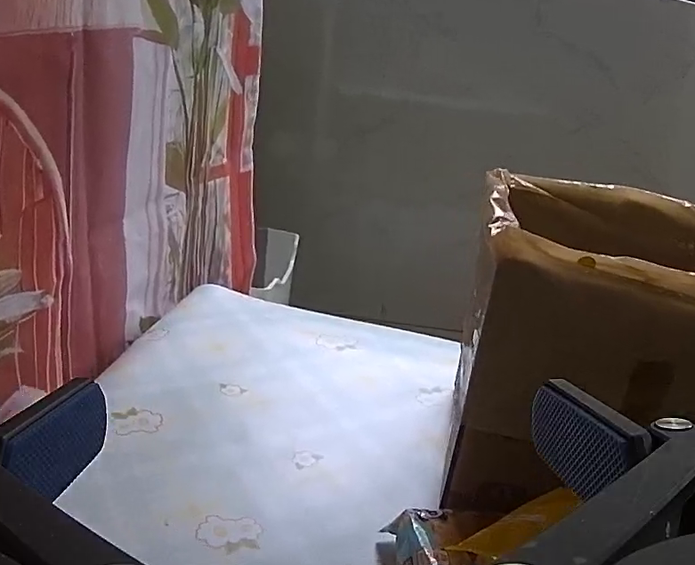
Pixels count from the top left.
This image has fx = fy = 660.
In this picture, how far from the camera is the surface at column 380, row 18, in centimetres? ~156.6 centimetres
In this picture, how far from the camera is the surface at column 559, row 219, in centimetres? ~54.8 centimetres
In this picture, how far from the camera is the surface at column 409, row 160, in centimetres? ~170.9 centimetres
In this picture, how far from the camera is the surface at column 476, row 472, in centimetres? ~43.9 centimetres
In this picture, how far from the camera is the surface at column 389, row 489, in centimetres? ~50.4 centimetres
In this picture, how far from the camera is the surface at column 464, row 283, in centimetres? ~184.3 centimetres
